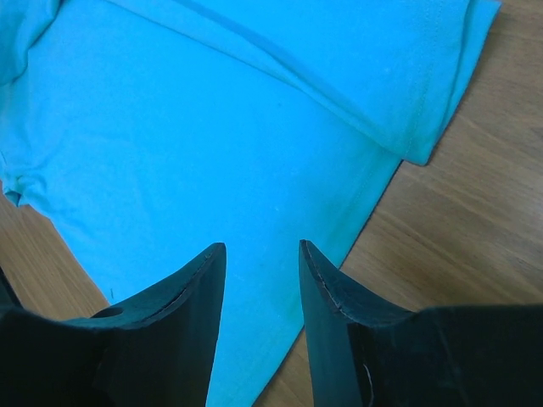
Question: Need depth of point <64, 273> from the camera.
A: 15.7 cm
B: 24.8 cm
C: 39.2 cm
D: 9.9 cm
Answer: C: 39.2 cm

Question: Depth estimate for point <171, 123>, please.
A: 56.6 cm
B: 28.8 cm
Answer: B: 28.8 cm

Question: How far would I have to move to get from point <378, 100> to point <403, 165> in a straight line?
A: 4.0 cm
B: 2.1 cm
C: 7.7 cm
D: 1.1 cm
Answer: A: 4.0 cm

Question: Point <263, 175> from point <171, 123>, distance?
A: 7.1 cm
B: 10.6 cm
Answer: B: 10.6 cm

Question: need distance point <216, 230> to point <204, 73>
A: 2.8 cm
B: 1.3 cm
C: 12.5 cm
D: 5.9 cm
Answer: C: 12.5 cm

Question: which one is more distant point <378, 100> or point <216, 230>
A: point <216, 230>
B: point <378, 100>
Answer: A: point <216, 230>

